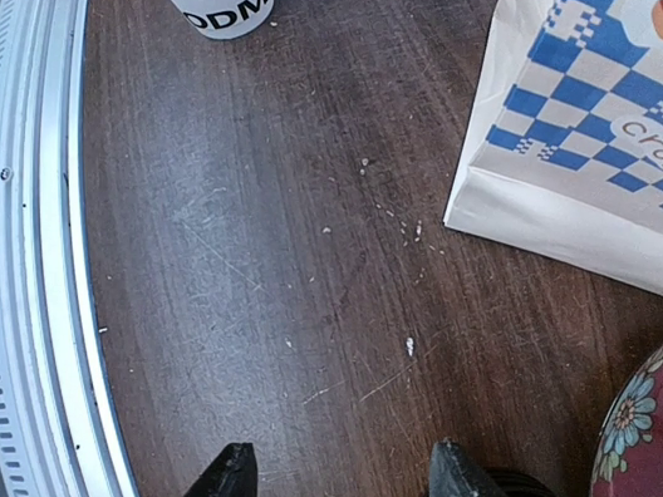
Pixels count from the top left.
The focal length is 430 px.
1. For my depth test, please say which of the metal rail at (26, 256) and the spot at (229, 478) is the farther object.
the metal rail at (26, 256)
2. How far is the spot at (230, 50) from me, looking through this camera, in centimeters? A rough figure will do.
roughly 26 centimeters
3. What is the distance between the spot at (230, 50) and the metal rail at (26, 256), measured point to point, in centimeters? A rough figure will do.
roughly 20 centimeters
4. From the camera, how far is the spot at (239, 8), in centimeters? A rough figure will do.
roughly 23 centimeters
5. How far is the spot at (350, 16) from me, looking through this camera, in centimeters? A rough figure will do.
roughly 25 centimeters
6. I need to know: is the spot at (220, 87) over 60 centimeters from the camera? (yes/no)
no
